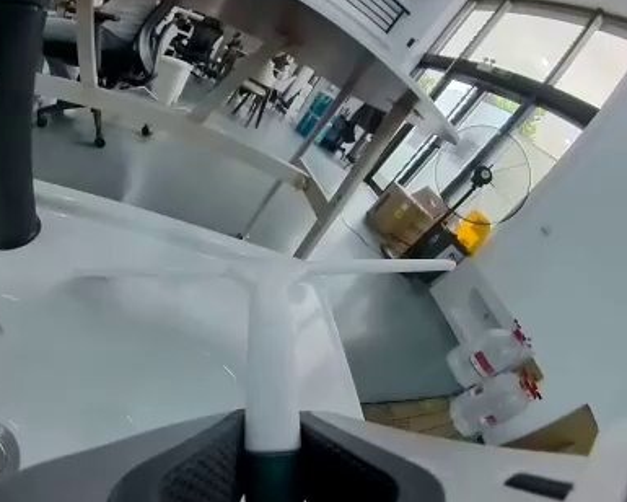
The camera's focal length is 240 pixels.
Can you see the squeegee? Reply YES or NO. YES
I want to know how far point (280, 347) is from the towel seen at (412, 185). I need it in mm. I can't spot any towel.
